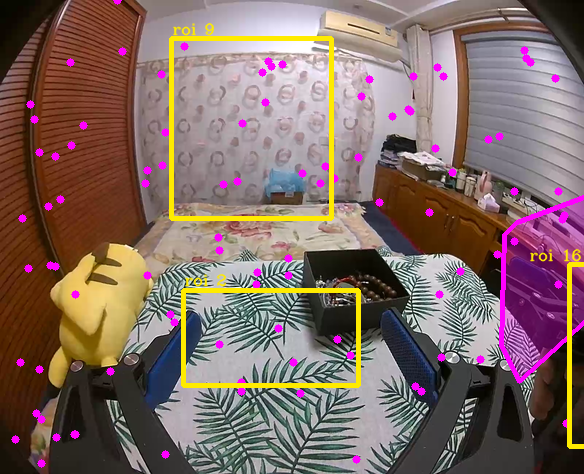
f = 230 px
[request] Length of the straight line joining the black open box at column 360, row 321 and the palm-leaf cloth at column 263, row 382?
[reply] around 0.15 m
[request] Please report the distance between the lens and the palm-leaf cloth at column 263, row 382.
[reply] around 0.22 m
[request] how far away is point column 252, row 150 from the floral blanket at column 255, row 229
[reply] around 1.11 m
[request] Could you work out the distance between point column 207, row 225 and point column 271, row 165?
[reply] around 1.10 m
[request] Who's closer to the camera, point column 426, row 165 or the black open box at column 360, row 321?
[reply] the black open box at column 360, row 321
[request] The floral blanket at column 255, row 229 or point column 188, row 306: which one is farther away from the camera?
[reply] the floral blanket at column 255, row 229
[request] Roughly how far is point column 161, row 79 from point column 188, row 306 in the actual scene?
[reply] around 2.24 m
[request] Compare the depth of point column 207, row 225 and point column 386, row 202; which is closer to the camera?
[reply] point column 207, row 225
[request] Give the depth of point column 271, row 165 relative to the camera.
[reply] around 2.04 m
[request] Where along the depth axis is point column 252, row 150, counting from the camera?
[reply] around 1.94 m
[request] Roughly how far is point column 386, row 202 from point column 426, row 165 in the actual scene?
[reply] around 0.66 m
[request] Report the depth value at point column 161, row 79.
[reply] around 1.38 m
